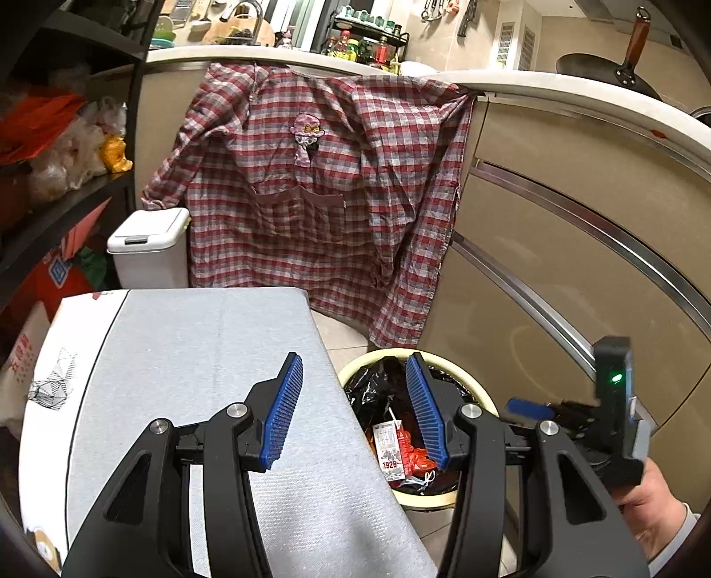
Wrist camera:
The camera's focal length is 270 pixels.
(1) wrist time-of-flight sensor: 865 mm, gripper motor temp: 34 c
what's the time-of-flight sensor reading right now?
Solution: 865 mm
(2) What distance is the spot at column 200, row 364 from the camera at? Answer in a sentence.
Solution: Measured from the camera, the spot at column 200, row 364 is 31.4 centimetres away.
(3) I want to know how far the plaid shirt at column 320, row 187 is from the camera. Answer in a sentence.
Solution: Measured from the camera, the plaid shirt at column 320, row 187 is 70.3 centimetres away.
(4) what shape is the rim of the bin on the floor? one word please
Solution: round
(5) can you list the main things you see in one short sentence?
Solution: there's a plaid garment hanging off the counter, a trash bin with a black bag, a white lidded bin, a grey padded surface, a frying pan, and some shelves with bags.
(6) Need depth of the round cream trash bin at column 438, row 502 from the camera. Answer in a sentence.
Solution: The round cream trash bin at column 438, row 502 appears at a camera distance of 24.4 centimetres.
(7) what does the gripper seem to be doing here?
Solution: it's being held by hand in a kitchen, with its open jaws near a trash bin, maybe to throw something away or pick something up.
